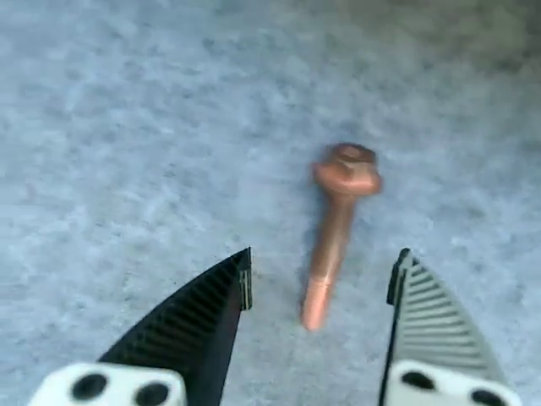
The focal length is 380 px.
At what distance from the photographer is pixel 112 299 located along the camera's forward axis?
0.147 metres

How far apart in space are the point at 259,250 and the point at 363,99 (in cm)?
5.9

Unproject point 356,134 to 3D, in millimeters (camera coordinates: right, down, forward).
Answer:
(26, -18, 108)

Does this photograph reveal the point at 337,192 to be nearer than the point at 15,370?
Yes

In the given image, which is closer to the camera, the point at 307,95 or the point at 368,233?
the point at 307,95

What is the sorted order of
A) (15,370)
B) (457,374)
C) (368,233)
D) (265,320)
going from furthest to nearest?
1. (15,370)
2. (265,320)
3. (368,233)
4. (457,374)

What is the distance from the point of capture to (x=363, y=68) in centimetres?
9.9

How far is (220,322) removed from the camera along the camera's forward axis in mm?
96

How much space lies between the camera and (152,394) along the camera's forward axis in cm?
7.2

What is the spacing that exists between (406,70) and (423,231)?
0.052 m

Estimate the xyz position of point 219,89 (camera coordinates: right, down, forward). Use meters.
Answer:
(-0.012, -0.030, 0.104)

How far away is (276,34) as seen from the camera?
0.096m

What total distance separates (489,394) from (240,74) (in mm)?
90

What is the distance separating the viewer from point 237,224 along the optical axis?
0.411 ft

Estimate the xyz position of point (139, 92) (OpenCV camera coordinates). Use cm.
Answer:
(-3.4, -2.9, 10.7)

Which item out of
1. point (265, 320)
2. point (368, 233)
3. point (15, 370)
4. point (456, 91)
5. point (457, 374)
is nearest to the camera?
point (457, 374)

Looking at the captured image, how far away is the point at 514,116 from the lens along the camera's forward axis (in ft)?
0.338

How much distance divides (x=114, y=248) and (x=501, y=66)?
0.129 metres

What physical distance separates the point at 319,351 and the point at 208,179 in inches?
3.36

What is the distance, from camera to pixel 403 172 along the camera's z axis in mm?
113

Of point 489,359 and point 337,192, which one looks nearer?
point 489,359

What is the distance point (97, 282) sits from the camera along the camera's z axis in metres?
0.143

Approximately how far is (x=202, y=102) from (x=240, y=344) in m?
0.097
